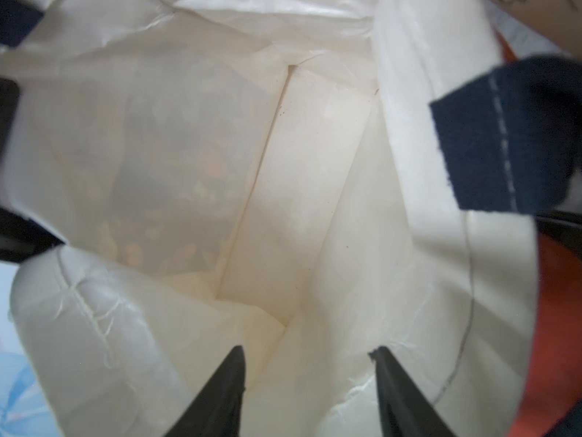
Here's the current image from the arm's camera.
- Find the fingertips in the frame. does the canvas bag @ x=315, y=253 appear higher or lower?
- In the frame, the canvas bag @ x=315, y=253 appears higher than the fingertips.
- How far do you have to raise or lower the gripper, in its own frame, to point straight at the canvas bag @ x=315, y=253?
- It's 4 inches down in the gripper's frame.
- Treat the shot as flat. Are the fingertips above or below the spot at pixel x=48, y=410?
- The fingertips appear above the spot at pixel x=48, y=410 in the shot.
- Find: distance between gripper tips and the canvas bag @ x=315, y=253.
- 9 inches from the fingertips.
